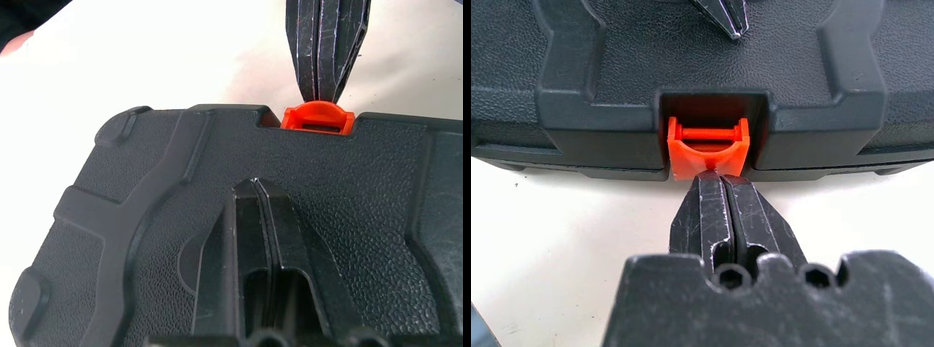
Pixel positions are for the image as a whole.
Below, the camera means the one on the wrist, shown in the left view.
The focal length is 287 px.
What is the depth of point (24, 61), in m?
0.347
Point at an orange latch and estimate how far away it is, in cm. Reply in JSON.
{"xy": [318, 118], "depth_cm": 11.4}
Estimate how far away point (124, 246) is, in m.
0.134
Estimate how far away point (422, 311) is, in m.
0.083
